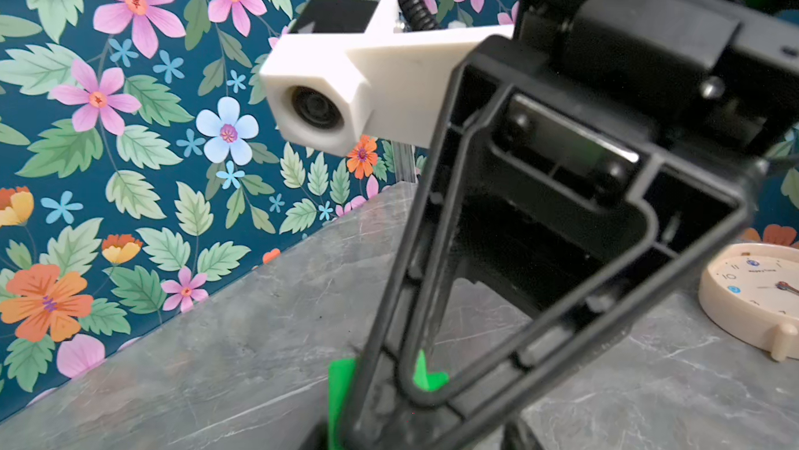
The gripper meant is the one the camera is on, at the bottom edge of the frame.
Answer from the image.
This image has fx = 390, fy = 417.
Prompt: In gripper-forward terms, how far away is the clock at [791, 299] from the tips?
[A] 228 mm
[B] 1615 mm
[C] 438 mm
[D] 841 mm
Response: A

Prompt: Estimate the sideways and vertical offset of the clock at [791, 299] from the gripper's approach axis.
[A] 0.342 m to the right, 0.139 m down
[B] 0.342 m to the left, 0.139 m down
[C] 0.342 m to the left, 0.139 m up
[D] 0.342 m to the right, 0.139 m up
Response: A

